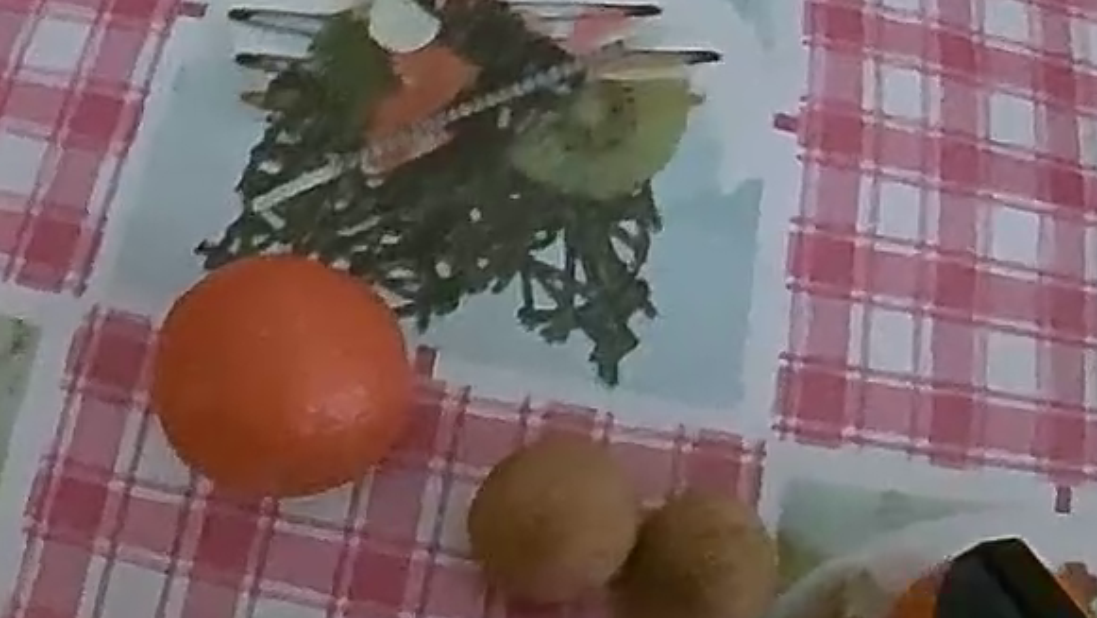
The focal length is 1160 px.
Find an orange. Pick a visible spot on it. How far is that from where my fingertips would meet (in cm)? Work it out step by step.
Where the fingertips would meet: at (440, 503), depth ≈ 13.1 cm
Orange: at (280, 377), depth ≈ 16.1 cm
Ahead = object depth - fingertip depth = 16.1 - 13.1 = 3.0 cm
Right of the fingertips ≈ -2.3 cm
Down from the fingertips ≈ -1.0 cm
Straight-line distance = √(ahead² + right² + down²) = √(3.0² + (-2.3)² + (-1.0)²) = 3.9 cm
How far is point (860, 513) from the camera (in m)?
0.189
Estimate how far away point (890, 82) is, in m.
0.222
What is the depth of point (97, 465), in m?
0.187
